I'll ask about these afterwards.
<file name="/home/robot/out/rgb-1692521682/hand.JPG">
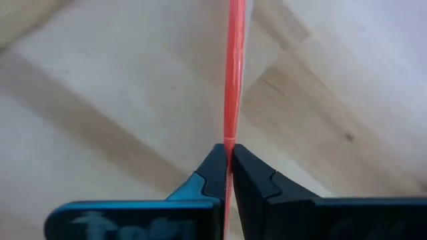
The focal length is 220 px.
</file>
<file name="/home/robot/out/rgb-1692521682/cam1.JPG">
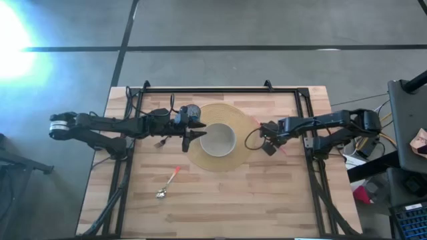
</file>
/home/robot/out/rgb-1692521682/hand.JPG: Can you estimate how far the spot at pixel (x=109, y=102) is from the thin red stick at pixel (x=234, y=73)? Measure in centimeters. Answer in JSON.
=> {"estimate_cm": 6.7}
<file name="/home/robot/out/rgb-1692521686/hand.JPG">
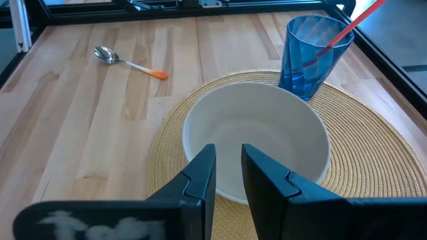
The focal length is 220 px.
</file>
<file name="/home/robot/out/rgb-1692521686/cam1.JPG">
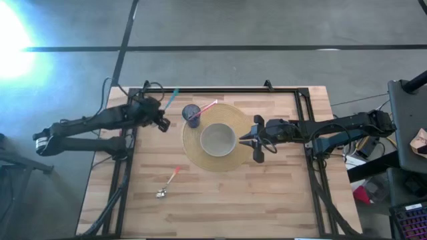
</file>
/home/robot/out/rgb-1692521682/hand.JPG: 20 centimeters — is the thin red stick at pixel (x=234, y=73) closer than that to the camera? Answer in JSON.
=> {"estimate": true}
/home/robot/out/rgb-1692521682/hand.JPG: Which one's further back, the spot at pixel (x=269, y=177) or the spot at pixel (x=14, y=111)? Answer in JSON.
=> {"estimate": "spot at pixel (x=14, y=111)"}
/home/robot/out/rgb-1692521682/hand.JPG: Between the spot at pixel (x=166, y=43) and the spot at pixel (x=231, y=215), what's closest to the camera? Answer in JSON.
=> {"estimate": "spot at pixel (x=166, y=43)"}
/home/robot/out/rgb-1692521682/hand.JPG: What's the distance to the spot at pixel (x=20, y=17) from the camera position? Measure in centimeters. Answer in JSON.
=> {"estimate_cm": 9.8}
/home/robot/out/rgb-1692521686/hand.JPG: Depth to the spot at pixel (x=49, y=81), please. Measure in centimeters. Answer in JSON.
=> {"estimate_cm": 40.9}
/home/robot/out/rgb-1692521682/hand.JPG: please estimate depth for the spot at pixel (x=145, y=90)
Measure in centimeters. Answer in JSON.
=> {"estimate_cm": 11.4}
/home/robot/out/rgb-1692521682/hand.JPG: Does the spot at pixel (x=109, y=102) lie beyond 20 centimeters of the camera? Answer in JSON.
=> {"estimate": false}
